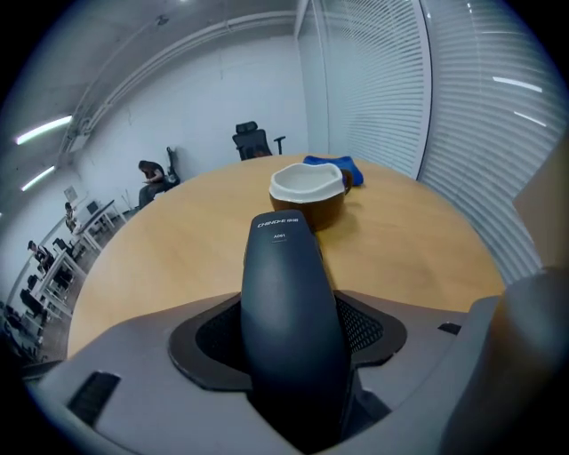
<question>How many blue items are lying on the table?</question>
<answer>One.</answer>
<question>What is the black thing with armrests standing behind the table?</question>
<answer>It is an office chair with a headrest.</answer>
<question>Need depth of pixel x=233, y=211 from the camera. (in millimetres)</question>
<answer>254 mm</answer>
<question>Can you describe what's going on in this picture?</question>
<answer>A gripper is holding a dark, elongated device over a round wooden table, with a brown and white container and something blue further back. Beyond the table is a white-walled office where a few people are sitting, some of them near desks. Glass panels with blinds run along the right side.</answer>
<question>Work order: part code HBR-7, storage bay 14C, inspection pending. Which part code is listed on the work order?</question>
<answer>The part code listed is HBR-7.</answer>
